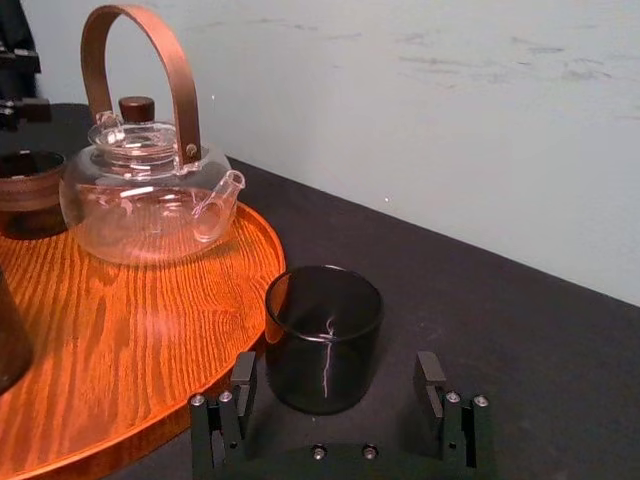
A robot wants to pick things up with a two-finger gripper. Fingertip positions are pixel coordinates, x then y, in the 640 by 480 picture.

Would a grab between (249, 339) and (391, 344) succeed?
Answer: Yes

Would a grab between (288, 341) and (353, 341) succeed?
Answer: No

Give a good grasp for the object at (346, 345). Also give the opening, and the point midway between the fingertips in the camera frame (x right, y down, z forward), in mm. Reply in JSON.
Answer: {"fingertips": [[247, 329], [395, 344]], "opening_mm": 87, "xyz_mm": [-1, 54, 230]}

